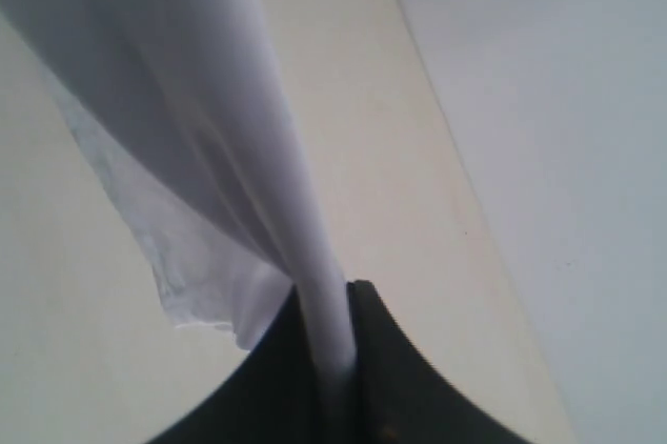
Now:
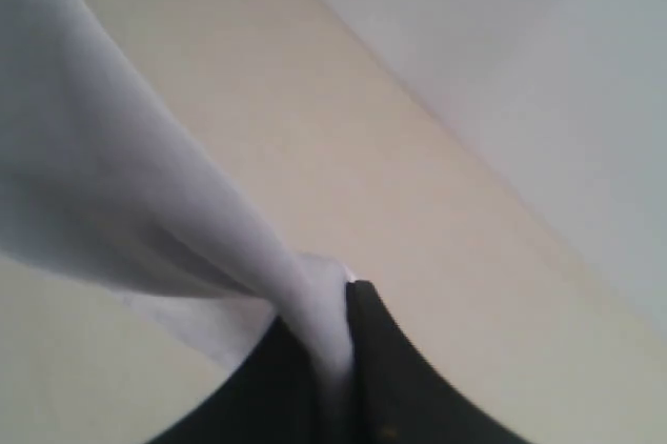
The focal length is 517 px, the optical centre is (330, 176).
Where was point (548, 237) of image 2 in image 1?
[452, 195]
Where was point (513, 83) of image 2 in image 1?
[477, 28]
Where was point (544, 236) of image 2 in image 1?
[449, 193]
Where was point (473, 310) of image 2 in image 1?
[358, 245]
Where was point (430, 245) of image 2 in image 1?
[337, 169]
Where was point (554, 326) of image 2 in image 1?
[428, 280]
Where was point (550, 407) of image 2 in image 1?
hidden
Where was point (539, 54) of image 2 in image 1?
[515, 4]
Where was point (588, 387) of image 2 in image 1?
[439, 343]
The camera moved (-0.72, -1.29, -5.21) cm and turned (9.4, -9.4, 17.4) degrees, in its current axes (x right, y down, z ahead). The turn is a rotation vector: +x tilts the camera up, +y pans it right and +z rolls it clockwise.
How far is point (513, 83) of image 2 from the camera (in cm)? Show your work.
Match in image 1: (477, 28)
Lens distortion: small
Without the rotation = (477, 28) rotated by (-9.4, 9.4, -17.4) degrees = (524, 60)
Parallax in y = 60 − 83 = -23 px
Pixels from centre = 60 − 176 = -116 px
Depth = (focal length × move down − pixels from centre × move ahead) ÷ parallax = (517 × (-1.29) − (-116) × (-5.21)) ÷ (-23) = (-666.93 − 604.36) ÷ (-23) = -1271.29 ÷ (-23) = 55.3 cm
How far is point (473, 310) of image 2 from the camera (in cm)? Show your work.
Match in image 1: (358, 245)
Lens distortion: small
Without the rotation = (358, 245) rotated by (-9.4, 9.4, -17.4) degrees = (480, 310)
Parallax in x = 480 − 473 = 7 px, too small to triangulate
Depth by eye ≈ 52.5 cm
